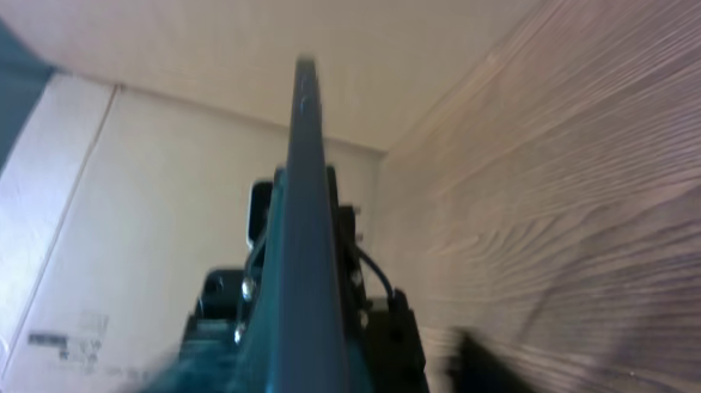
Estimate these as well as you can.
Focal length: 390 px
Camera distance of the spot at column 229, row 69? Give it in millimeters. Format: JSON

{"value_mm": 734}

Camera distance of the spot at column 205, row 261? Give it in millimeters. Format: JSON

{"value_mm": 855}

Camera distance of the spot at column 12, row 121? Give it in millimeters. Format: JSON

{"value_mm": 923}

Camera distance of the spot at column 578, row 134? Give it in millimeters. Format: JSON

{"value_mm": 356}

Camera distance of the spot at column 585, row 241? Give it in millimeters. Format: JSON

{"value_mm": 323}

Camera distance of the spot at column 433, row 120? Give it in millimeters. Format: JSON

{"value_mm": 709}

